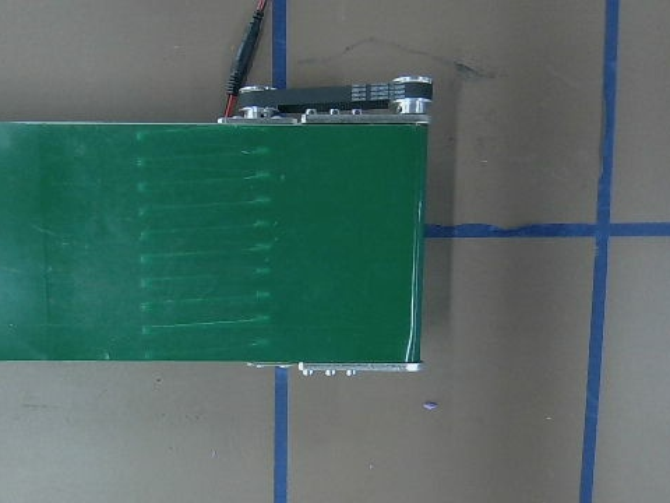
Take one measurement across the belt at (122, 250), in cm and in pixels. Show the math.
Actual size ~ 14.6 cm
Endpoints: (122, 125), (122, 359)
Size in pixels = 359 - 125 = 234 px
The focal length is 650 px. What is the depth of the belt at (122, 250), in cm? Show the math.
Distance from the camera = focal length * actual size / size in pixels = 650 * 14.6 / 234 = 40.6 cm
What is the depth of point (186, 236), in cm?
40.6
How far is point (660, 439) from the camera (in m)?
0.499
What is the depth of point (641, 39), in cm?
46.0
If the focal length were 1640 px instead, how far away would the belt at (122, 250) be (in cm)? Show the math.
Distance from the camera = focal length * actual size / size in pixels = 1640 * 14.6 / 234 = 102.3 cm
